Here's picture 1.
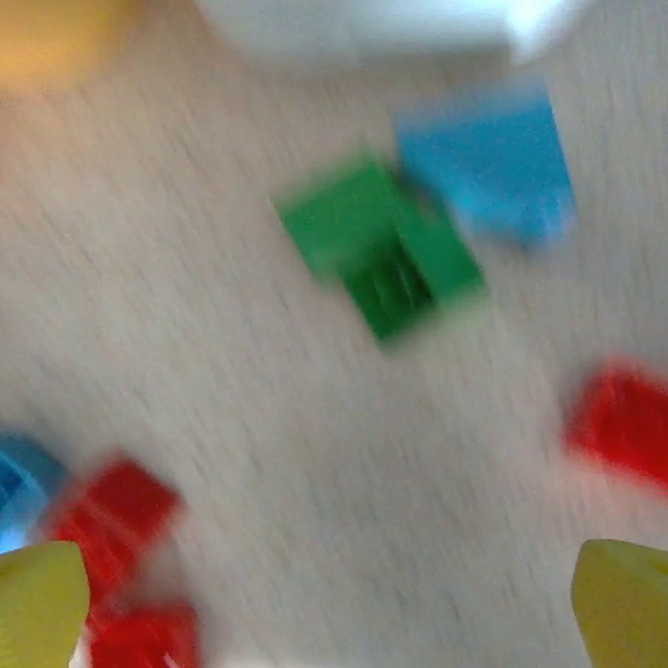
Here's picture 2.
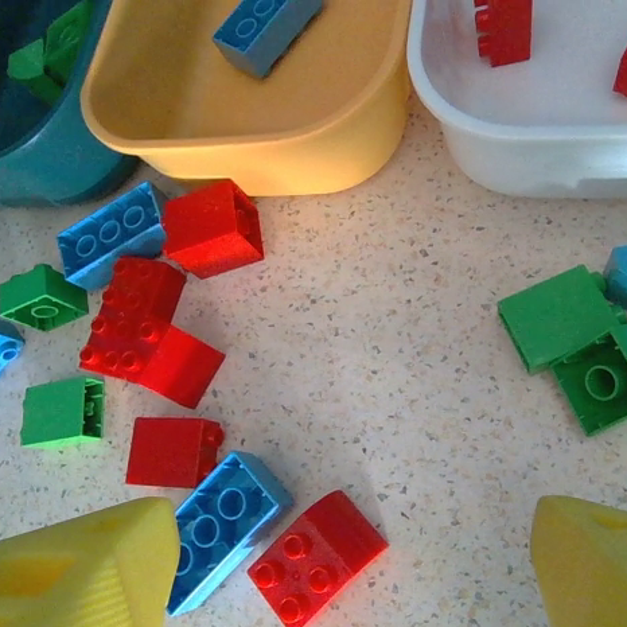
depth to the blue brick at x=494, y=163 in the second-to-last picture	174 mm
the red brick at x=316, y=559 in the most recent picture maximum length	50 mm
